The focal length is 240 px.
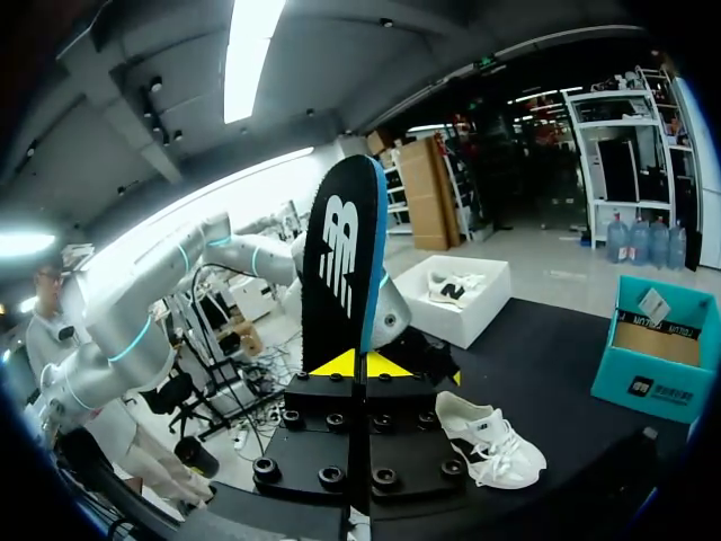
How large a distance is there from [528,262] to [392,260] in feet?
7.38

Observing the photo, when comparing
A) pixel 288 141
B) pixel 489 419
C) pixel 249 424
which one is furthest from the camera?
pixel 288 141

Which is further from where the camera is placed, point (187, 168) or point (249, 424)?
point (187, 168)

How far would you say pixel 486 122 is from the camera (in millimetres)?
3263

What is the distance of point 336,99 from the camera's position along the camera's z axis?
4.06 m

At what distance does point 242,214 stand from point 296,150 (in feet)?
5.77

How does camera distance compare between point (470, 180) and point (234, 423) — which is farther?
point (470, 180)

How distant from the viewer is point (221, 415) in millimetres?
1436

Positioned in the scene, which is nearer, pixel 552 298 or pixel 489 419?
pixel 489 419

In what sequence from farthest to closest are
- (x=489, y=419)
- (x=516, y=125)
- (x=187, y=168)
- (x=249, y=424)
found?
(x=187, y=168)
(x=516, y=125)
(x=249, y=424)
(x=489, y=419)

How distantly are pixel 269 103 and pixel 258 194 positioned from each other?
6.085 ft

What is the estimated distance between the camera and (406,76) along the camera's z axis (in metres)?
2.96

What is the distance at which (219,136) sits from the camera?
3.42 metres

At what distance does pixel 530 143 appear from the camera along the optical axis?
2.79 metres

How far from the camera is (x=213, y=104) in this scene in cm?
233.8

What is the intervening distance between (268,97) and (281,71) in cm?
72.1

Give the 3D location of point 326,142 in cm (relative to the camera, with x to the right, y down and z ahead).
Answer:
(-80.6, -275.4, 480.5)

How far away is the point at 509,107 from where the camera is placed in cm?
271.1

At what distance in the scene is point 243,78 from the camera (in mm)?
1221

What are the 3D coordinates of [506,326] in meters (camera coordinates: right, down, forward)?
(0.454, 0.191, 0.635)

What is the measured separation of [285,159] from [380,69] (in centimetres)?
262.3

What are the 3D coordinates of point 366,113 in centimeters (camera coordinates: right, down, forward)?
(9.3, -311.2, 416.9)

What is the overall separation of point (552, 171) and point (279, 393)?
4.62 meters
